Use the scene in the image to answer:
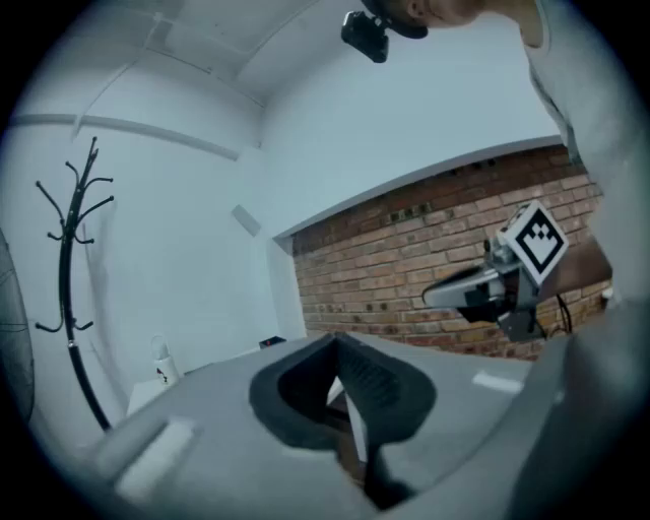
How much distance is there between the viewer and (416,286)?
603 millimetres

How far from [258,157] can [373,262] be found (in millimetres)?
1104

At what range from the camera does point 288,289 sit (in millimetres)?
981

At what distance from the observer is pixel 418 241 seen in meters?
0.60

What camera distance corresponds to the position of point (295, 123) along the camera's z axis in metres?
0.84

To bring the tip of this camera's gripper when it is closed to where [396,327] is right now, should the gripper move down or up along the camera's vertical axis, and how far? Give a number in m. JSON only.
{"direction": "down", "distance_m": 0.271}

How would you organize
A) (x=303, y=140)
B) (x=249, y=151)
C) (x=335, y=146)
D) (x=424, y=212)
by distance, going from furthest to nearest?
(x=249, y=151)
(x=303, y=140)
(x=335, y=146)
(x=424, y=212)

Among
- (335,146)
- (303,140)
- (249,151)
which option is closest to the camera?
(335,146)

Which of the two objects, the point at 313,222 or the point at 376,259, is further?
the point at 313,222

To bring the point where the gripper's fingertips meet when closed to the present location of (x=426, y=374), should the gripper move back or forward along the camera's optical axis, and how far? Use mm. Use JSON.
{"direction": "back", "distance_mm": 60}

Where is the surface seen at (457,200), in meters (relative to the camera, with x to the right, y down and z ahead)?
(0.525, -0.236, 0.498)

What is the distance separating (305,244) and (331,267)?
0.26m

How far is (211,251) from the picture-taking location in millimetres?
770

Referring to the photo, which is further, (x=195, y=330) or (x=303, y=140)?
(x=303, y=140)

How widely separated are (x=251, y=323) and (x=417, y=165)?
1.18m

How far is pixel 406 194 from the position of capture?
62.2 cm

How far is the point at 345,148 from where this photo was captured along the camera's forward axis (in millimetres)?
632

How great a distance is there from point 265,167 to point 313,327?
1.21 m

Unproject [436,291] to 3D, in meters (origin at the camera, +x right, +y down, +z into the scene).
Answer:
(0.144, 0.046, 0.180)

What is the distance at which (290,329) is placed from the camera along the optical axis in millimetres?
922

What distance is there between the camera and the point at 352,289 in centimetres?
78.4

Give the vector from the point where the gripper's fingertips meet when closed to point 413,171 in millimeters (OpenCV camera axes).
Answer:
(304, -375, 370)

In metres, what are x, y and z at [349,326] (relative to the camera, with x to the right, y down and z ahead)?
(0.113, 0.374, 0.792)

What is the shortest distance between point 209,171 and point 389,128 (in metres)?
1.11

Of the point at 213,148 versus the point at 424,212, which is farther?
the point at 213,148

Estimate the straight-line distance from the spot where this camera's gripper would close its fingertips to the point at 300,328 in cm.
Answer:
98.6

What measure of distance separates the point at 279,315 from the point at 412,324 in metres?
0.73
